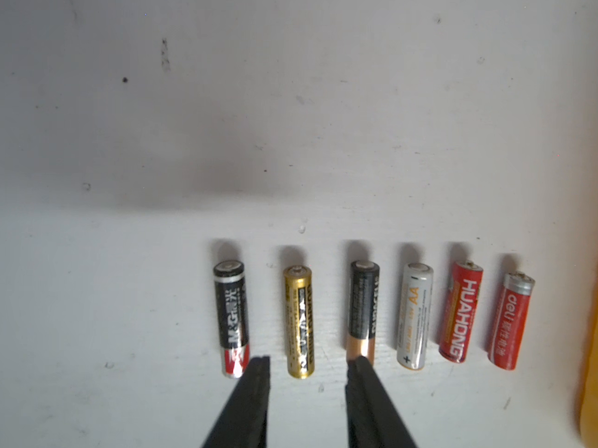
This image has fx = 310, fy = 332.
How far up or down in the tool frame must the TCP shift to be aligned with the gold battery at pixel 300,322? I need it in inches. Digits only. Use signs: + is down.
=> 0.9
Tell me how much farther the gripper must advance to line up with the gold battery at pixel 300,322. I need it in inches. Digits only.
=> 1.5
